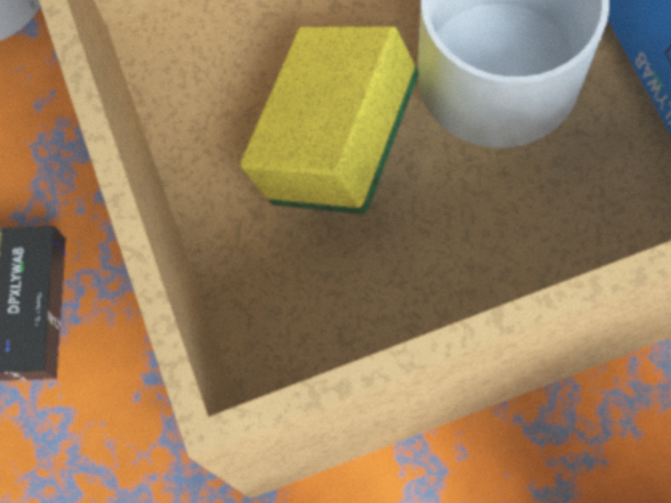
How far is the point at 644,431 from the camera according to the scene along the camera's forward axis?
515 mm

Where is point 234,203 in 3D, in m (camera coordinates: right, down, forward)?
(-0.056, -0.027, 0.562)

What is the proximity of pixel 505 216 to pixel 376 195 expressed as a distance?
7.1 centimetres

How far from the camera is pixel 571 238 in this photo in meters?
0.546

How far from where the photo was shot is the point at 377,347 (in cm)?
53.2

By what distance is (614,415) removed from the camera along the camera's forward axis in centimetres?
51.9

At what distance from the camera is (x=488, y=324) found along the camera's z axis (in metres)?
0.363

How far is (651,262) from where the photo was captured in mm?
367

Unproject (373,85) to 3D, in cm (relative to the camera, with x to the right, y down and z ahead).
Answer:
(1.9, -8.3, 51.2)

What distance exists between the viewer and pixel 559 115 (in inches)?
21.71

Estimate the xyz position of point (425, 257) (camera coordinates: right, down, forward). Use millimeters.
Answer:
(48, 3, 547)

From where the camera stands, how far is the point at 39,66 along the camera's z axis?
0.599m

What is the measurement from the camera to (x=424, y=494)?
511mm
